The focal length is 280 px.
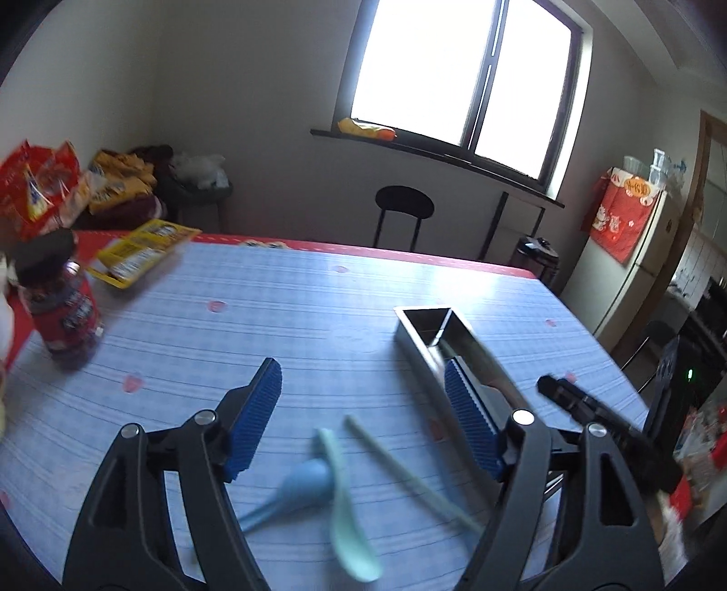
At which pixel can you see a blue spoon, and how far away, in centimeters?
(291,491), 16.8 centimeters

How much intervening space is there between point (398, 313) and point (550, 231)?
1.727m

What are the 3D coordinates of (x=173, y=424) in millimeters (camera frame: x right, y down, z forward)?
(-178, 124, 194)

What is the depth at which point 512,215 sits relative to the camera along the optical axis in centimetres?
142.5

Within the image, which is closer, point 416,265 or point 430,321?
point 430,321

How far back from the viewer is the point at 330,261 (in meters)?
0.509

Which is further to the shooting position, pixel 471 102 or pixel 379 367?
pixel 471 102

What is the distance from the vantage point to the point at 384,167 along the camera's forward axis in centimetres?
116.8

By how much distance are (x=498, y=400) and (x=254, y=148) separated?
123.6 centimetres

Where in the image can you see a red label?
(59, 309)

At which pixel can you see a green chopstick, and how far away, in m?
(409, 478), 0.210 m

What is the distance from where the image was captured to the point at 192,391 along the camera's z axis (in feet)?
0.760

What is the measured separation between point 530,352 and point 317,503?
1.290 ft

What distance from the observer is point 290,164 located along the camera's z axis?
108.3cm

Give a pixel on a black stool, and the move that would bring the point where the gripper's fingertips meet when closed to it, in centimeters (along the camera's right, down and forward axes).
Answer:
(405,200), offset (17.0, -40.7, 96.1)

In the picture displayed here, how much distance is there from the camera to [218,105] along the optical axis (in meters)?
0.864

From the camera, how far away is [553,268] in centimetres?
117.9

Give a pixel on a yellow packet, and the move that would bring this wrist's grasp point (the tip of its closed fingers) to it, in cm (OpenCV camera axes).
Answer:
(136, 255), offset (-34.5, -9.0, 18.9)

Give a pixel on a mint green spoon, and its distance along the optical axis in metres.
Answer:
[346,514], 0.164 metres

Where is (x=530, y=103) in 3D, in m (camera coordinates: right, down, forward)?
(0.999, -1.126, 1.170)

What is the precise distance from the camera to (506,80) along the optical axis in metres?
1.079

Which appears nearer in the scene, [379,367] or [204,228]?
[379,367]

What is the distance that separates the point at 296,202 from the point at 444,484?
1.188 m
